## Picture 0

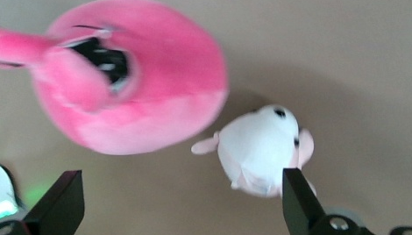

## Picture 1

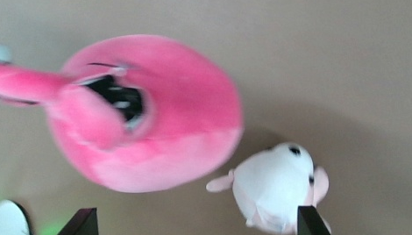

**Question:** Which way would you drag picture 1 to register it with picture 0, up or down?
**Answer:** Up.

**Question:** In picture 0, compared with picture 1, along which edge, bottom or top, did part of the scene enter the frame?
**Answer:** Bottom.

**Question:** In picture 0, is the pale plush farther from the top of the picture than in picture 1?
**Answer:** No.

